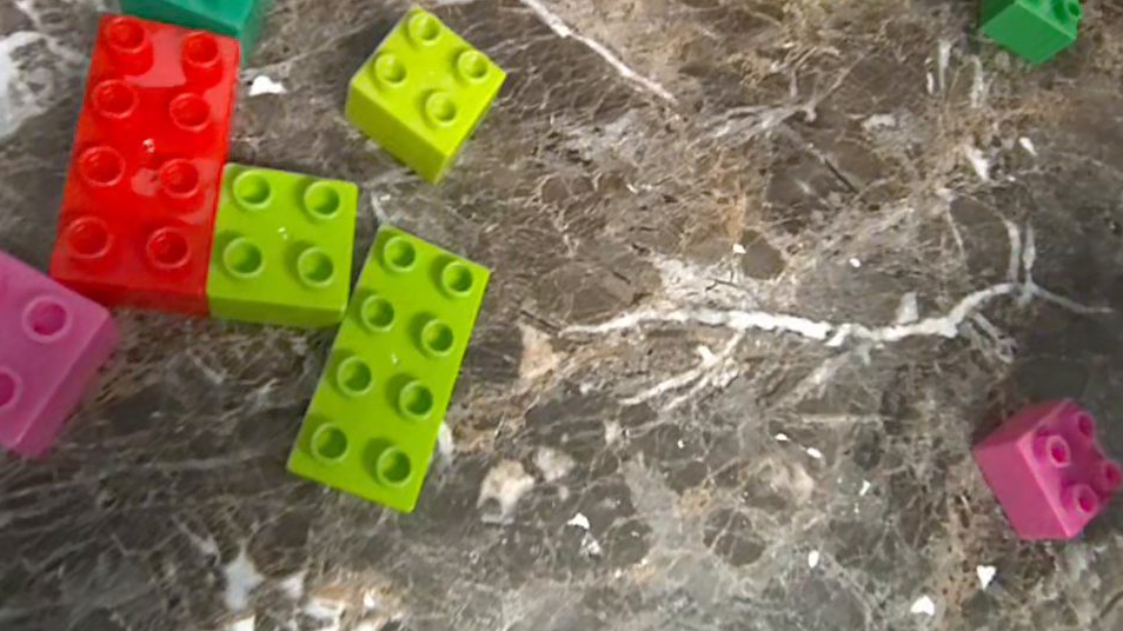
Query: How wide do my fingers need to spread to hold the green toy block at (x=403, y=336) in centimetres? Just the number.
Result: 3.1
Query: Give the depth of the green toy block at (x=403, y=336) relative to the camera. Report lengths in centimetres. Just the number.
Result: 20.3
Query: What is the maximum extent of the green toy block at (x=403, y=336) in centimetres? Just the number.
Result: 6.3
